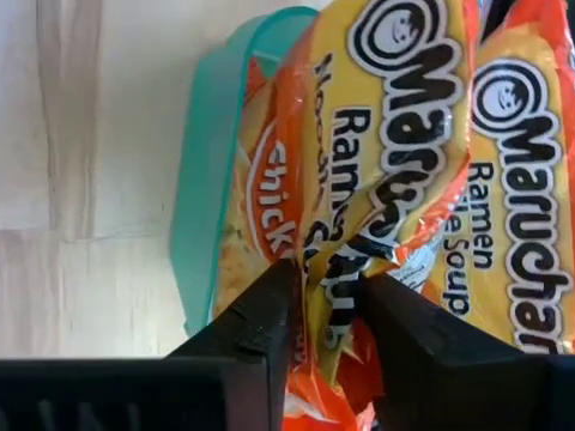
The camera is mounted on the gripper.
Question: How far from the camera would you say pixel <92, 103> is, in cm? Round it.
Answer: That's 15 centimeters.

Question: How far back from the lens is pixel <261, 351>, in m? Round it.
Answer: The camera is 0.06 meters from pixel <261, 351>.

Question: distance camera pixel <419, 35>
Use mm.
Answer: It's 97 millimeters away.

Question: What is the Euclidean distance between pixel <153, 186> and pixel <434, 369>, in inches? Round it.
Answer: Close to 6 inches.

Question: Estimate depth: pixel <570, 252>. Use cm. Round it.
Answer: The depth is 11 centimeters.

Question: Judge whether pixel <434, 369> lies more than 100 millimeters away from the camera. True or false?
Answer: False

